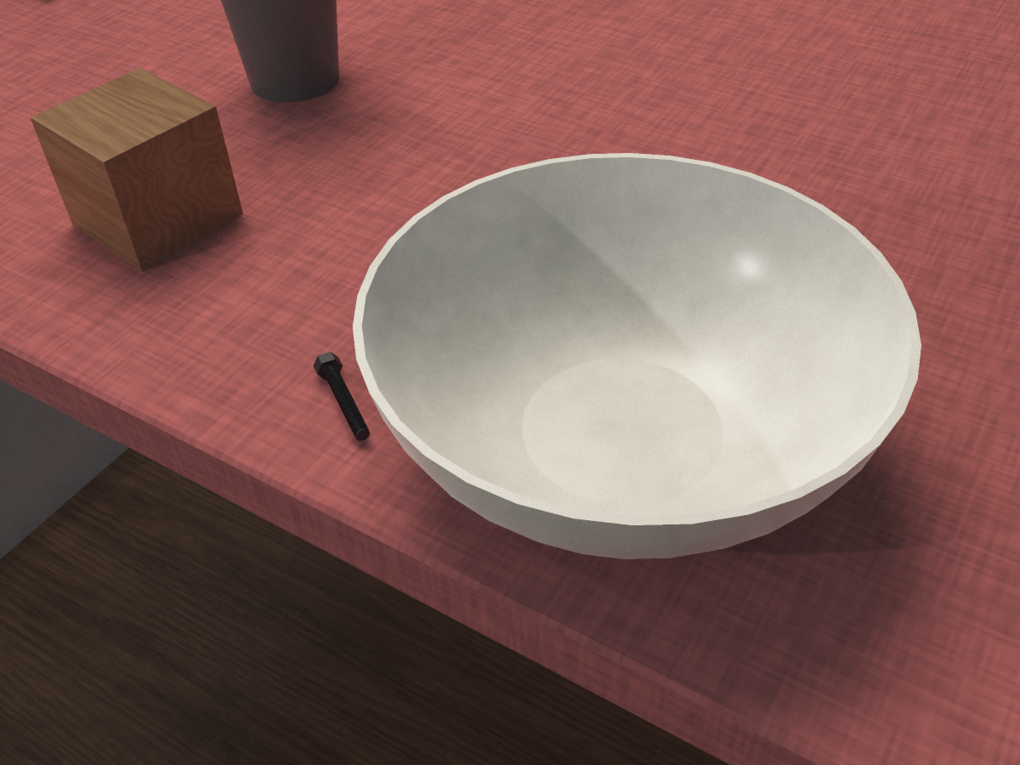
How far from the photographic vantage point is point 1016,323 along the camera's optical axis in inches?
16.76

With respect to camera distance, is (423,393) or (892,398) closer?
(892,398)

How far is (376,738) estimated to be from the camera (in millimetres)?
1018

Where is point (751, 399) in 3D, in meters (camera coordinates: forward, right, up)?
(0.389, 0.091, -0.007)

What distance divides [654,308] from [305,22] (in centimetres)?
26.0

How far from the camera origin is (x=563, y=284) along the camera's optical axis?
41.9cm

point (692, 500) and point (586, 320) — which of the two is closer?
point (692, 500)

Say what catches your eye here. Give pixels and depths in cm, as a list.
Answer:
- bowl [636,351]: 41.3 cm

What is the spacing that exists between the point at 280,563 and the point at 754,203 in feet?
2.938

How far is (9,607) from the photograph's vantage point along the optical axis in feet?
3.737

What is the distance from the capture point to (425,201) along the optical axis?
500 mm

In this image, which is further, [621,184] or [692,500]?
[621,184]

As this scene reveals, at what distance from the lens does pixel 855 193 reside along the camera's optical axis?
0.495 metres

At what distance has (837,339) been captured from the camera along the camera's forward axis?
0.371 m

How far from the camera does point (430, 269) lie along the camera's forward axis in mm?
389

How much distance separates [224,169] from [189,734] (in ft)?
2.411

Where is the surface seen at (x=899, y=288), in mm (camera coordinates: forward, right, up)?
(344, 130, 31)

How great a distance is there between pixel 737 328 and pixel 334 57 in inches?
11.71
